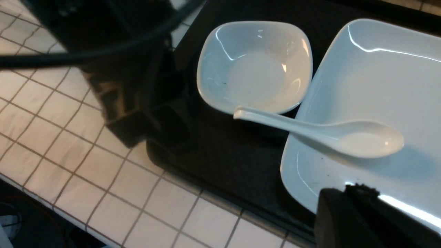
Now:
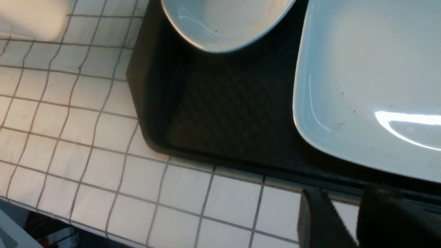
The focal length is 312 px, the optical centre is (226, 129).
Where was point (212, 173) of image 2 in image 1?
[198, 196]
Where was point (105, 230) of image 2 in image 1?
[86, 223]
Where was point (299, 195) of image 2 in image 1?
[269, 232]
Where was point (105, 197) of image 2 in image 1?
[94, 193]
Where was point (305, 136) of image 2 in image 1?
[285, 184]
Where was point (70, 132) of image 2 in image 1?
[77, 126]
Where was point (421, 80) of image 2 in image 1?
[384, 164]
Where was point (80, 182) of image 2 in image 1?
[73, 172]
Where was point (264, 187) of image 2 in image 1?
[240, 219]
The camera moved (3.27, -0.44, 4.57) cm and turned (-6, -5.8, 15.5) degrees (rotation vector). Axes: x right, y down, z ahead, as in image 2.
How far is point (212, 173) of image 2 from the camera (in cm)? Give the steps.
Match in image 1: (198, 196)
Lens distortion: small
Without the rotation = (198, 196) rotated by (6, 5.8, -15.5) degrees = (244, 163)
Shift in x = 244 − 212 = 32 px
Pixels from centre = 244 − 226 = 18 px
Depth = (focal length × move right − pixels from centre × move ahead) / shift = (312 × 3.27 − 18 × 4.57) / 32 = (1020.24 − 82.26) / 32 = 937.98 / 32 = 29.3 cm
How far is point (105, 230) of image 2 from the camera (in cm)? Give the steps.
Match in image 1: (86, 223)
Lens distortion: small
Without the rotation = (86, 223) rotated by (6, 5.8, -15.5) degrees = (149, 214)
Shift in x = 149 − 105 = 44 px
Pixels from centre = 149 − 226 = -77 px
Depth = (focal length × move right − pixels from centre × move ahead) / shift = (312 × 3.27 − (-77) × 4.57) / 44 = (1020.24 − (-351.89)) / 44 = 1372.13 / 44 = 31.2 cm
